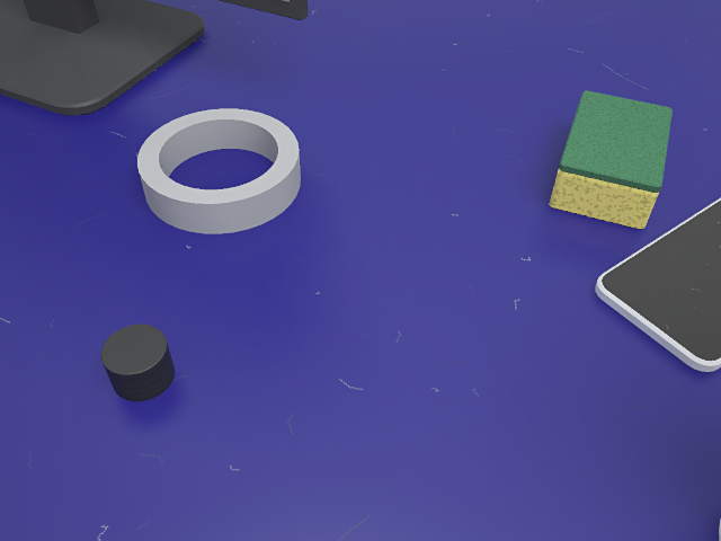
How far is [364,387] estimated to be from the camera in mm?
352

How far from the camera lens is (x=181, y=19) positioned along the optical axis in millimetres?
607

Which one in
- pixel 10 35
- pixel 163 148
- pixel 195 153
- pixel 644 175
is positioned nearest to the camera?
pixel 644 175

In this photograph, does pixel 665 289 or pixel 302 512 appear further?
pixel 665 289

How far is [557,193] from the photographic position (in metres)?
0.440

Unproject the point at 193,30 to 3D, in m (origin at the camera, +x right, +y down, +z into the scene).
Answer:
(-0.142, -0.203, 0.593)

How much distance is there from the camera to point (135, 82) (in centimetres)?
54.7

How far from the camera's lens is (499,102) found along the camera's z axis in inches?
21.23

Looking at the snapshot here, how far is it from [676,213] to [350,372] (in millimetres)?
243

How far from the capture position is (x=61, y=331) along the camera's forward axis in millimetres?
375

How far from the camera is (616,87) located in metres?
0.556

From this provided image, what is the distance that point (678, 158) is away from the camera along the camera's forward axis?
49.1 cm

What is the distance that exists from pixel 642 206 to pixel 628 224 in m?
0.017

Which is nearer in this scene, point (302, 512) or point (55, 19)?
point (302, 512)

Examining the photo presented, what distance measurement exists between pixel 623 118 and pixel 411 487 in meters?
0.287

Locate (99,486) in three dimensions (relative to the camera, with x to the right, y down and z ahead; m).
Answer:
(-0.117, 0.096, 0.313)

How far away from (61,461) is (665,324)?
31.0 cm
